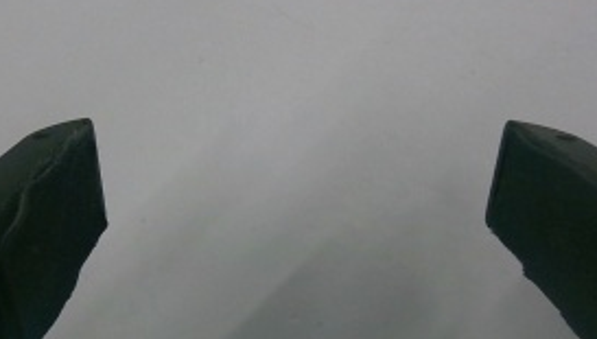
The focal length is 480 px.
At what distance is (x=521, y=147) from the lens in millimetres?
91

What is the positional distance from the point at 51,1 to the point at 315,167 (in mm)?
162

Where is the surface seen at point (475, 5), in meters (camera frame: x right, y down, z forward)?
(0.058, -0.054, 0.160)

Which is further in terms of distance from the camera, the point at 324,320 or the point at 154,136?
the point at 154,136

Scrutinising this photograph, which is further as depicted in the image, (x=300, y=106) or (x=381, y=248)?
(x=300, y=106)

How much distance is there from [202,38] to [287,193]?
0.077 metres

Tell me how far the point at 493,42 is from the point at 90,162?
12.4 cm

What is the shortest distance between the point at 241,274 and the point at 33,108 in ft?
0.383

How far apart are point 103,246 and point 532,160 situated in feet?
0.394

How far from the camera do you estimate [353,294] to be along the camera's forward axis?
4.86 inches

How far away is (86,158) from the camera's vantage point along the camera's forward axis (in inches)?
3.49

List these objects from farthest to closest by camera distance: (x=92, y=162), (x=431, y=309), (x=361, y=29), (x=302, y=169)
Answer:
(x=361, y=29) > (x=302, y=169) > (x=431, y=309) > (x=92, y=162)

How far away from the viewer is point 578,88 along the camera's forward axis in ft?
0.455

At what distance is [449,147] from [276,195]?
0.051 metres

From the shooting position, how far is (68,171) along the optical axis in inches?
3.24

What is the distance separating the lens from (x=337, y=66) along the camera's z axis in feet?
0.523

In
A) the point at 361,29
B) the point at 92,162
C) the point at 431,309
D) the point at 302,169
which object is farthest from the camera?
the point at 361,29

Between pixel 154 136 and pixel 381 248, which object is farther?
pixel 154 136

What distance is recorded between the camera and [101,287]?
0.138 metres

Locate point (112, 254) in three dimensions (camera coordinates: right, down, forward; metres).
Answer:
(-0.057, 0.026, 0.143)

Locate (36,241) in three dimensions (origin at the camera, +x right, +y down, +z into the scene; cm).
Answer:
(-4.1, 1.1, 7.2)

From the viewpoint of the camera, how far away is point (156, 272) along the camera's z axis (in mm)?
137

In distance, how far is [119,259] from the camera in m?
0.142
